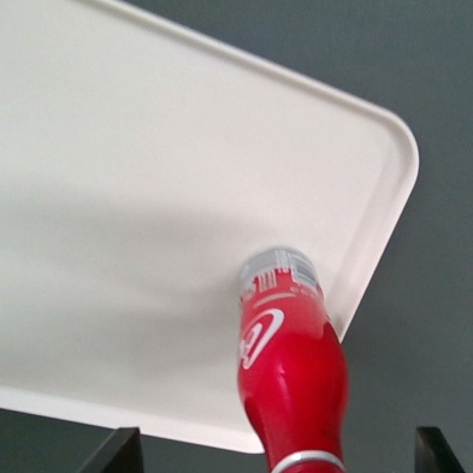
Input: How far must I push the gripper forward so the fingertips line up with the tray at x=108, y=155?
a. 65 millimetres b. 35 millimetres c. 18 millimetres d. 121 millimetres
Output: d.
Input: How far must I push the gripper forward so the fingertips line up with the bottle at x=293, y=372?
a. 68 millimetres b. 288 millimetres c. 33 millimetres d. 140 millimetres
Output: c.
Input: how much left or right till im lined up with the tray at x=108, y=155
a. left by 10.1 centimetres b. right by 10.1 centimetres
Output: a.
